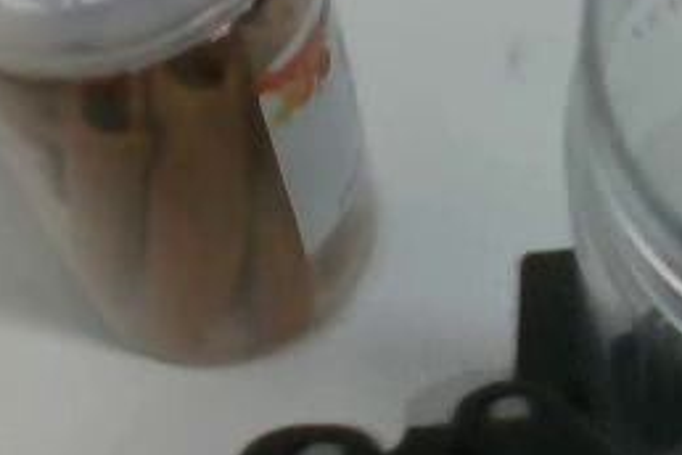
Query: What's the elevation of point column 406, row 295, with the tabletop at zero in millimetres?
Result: 0 mm.
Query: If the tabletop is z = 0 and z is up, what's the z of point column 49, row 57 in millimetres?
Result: 107 mm.
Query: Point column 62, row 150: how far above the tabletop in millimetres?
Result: 77 mm.
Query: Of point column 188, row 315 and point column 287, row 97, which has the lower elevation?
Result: Point column 188, row 315.
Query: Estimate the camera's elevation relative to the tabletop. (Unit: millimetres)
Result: 293 mm.
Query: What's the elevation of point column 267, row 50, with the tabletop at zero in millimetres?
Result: 91 mm.
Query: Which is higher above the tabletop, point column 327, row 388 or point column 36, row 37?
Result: Point column 36, row 37.
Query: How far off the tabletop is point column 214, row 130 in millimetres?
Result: 80 mm.
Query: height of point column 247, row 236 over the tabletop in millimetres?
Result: 45 mm.
